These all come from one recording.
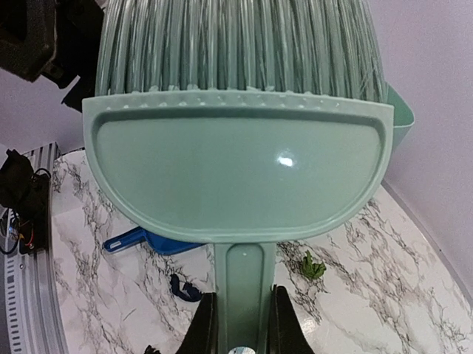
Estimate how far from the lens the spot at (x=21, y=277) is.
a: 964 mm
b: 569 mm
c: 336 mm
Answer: c: 336 mm
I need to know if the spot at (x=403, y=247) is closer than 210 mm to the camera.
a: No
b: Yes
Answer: a: No
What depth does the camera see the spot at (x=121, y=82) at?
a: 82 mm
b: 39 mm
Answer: a: 82 mm
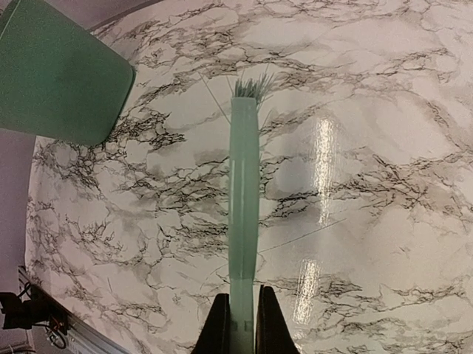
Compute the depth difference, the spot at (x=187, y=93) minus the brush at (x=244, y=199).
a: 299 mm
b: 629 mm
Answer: a: 299 mm
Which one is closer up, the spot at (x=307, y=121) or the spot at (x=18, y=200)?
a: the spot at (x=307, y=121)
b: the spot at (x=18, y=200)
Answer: a: the spot at (x=307, y=121)
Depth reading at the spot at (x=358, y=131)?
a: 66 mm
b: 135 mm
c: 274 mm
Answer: c: 274 mm
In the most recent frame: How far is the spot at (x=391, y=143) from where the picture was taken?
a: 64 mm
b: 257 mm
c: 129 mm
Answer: b: 257 mm
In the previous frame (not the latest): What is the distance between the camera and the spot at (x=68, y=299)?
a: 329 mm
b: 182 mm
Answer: a: 329 mm
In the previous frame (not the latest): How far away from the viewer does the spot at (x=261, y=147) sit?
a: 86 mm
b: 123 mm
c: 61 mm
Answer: a: 86 mm
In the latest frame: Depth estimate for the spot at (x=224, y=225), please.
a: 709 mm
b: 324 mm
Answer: b: 324 mm
